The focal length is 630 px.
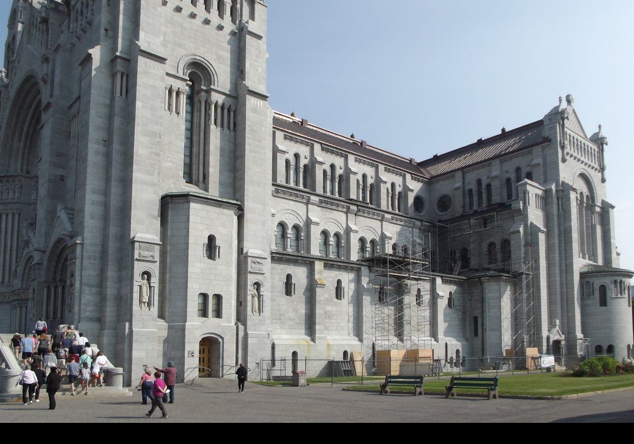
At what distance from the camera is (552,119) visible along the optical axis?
2616 inches

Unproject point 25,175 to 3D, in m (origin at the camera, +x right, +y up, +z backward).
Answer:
(-27.81, 4.46, -60.34)

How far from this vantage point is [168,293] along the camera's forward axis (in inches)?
1606

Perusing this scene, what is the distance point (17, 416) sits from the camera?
2211cm

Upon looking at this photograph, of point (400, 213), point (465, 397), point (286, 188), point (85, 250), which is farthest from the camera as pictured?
point (400, 213)

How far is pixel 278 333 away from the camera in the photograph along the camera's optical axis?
47.4 m

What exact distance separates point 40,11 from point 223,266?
29488 millimetres

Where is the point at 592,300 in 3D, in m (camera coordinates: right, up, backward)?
(27.60, -7.86, -63.44)

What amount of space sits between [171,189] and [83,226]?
634 cm

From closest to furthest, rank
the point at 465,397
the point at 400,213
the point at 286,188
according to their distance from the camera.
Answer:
the point at 465,397, the point at 286,188, the point at 400,213

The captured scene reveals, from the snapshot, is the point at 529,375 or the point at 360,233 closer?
the point at 529,375

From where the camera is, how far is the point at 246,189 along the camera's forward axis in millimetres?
46500

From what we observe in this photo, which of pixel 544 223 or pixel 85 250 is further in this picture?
pixel 544 223

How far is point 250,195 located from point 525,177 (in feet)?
114

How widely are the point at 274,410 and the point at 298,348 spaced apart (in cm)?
2364

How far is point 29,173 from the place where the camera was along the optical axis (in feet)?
200

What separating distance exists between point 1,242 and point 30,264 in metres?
9.05

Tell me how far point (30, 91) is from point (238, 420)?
47.7m

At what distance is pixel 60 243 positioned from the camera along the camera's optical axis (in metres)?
44.2

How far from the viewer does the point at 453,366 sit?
193ft

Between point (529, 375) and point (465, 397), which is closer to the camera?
point (465, 397)

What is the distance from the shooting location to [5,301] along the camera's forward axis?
5744 cm

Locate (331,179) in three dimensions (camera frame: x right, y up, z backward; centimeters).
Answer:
(142, 425, -6406)
